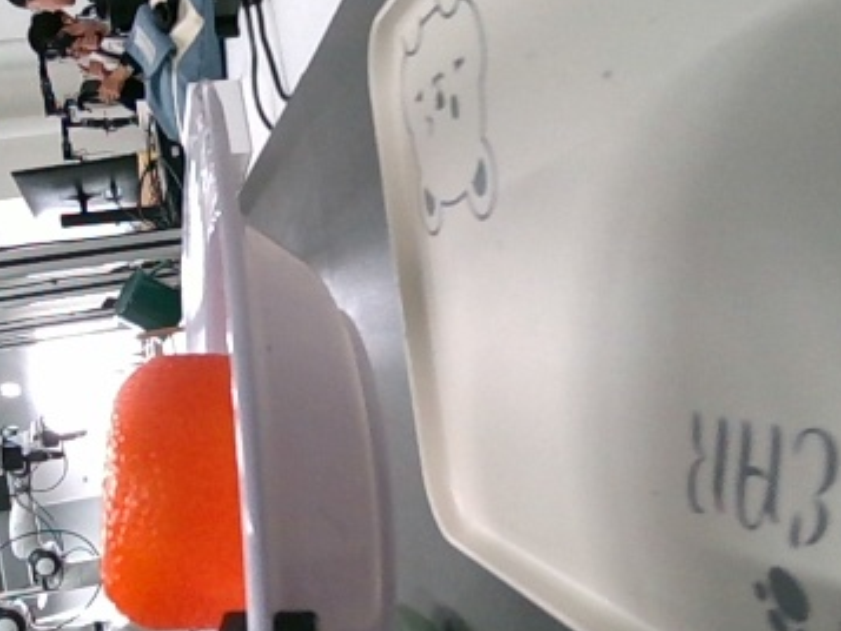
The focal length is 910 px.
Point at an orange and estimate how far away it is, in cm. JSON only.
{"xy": [175, 493], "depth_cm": 19.5}
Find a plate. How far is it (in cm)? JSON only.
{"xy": [246, 354], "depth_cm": 16.4}
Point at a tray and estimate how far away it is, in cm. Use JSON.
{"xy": [731, 260], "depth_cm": 22.4}
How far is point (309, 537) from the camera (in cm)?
16.3
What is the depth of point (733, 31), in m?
0.21
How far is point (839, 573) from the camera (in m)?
0.20
